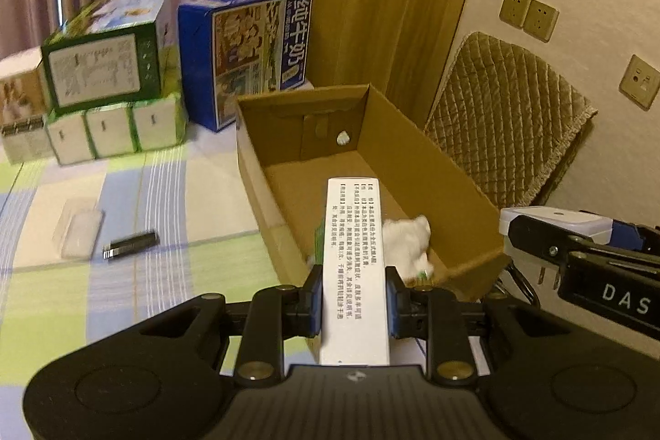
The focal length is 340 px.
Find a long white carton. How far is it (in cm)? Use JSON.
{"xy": [353, 260], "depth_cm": 14.0}
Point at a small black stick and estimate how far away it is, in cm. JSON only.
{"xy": [130, 244], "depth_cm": 36.1}
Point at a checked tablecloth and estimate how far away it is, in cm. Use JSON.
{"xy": [91, 265], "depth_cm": 33.2}
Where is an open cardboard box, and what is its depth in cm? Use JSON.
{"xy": [461, 192], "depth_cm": 38.6}
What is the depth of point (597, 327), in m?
0.64
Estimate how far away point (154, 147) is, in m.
0.51
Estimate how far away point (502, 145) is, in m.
0.78
